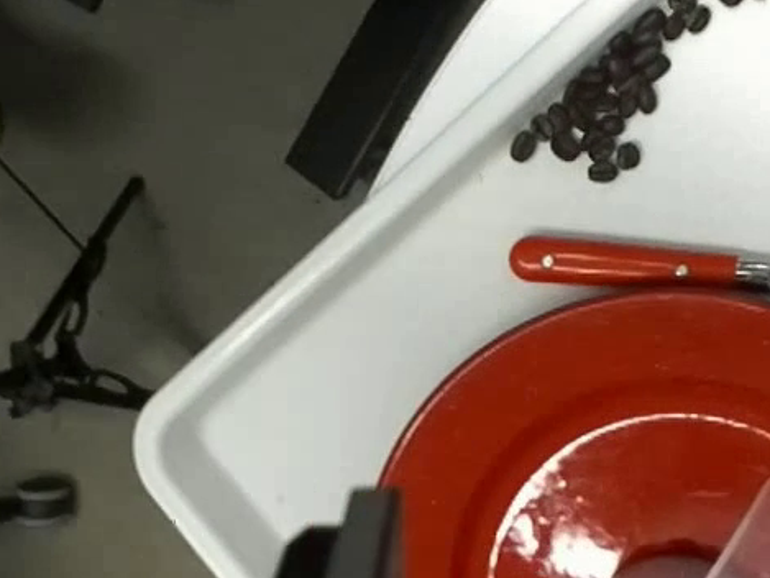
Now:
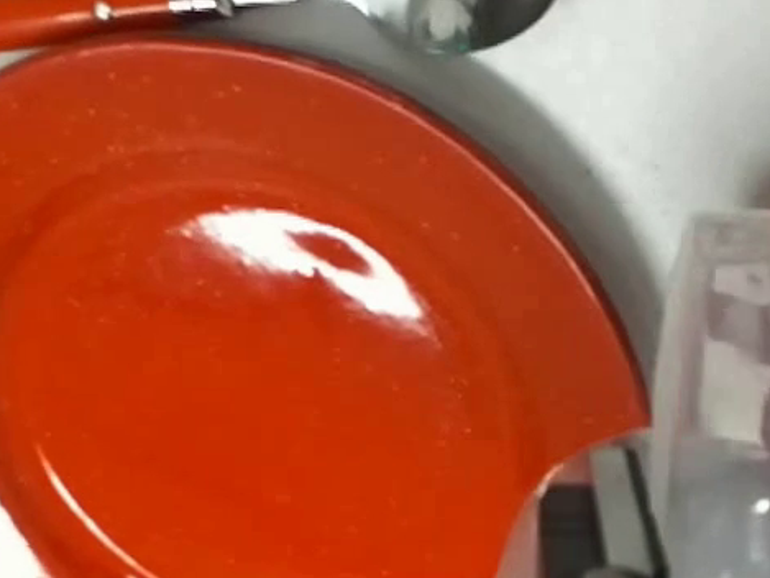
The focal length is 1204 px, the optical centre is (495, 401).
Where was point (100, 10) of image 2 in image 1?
[680, 271]
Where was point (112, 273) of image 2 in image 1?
[608, 460]
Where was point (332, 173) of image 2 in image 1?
out of view
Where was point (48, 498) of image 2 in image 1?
out of view
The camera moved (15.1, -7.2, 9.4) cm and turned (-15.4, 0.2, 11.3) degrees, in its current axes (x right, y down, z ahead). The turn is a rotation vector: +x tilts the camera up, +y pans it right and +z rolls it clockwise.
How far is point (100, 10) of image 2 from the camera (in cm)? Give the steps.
Match in image 1: (680, 271)
Lens distortion: small
With the camera's turn undone = (680, 271) rotated by (15.4, -0.2, -11.3) degrees = (624, -110)
Parallax in x = 624 − 100 = 524 px
Pixels from centre = 624 − 495 = 129 px
Depth = (focal length × move right − pixels from centre × move ahead) / parallax = (1204 × 15.1 − 129 × 9.4) / 524 = (18180.4 − 1212.6) / 524 = 16967.8 / 524 = 32.4 cm
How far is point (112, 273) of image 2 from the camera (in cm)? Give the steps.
Match in image 1: (608, 460)
Lens distortion: small
With the camera's turn undone = (608, 460) rotated by (15.4, -0.2, -11.3) degrees = (584, 110)
Parallax in x = 584 − 112 = 472 px
Pixels from centre = 584 − 495 = 89 px
Depth = (focal length × move right − pixels from centre × move ahead) / parallax = (1204 × 15.1 − 89 × 9.4) / 472 = (18180.4 − 836.6) / 472 = 17343.8 / 472 = 36.7 cm
